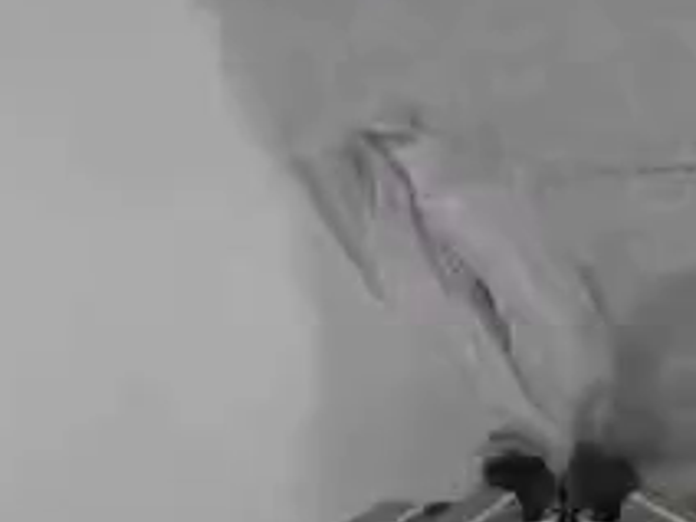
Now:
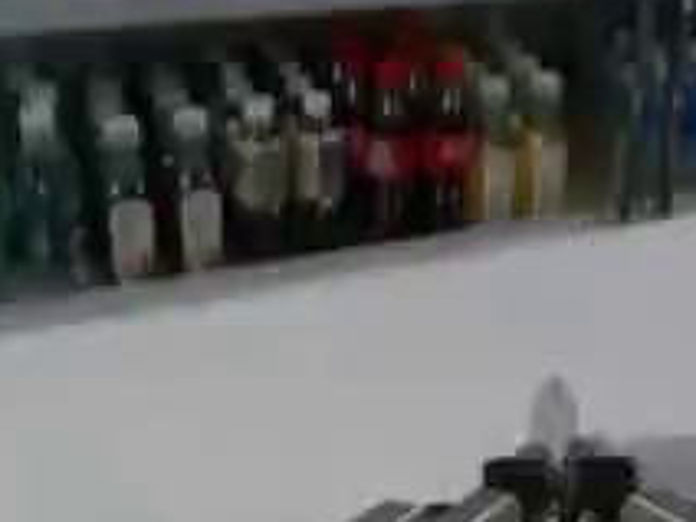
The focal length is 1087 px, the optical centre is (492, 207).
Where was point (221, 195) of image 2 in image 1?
out of view
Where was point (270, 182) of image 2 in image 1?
out of view
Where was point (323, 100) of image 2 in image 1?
out of view
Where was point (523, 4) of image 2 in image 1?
out of view
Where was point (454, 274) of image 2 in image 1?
out of view
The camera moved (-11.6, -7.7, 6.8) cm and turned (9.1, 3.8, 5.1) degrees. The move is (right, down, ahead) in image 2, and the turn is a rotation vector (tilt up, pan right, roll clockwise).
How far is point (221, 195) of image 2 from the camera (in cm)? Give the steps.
Same point in image 1: out of view, so can't triangulate
Estimated depth ≈ 121.3 cm
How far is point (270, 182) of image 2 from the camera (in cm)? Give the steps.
Same point in image 1: out of view, so can't triangulate
Estimated depth ≈ 121.0 cm
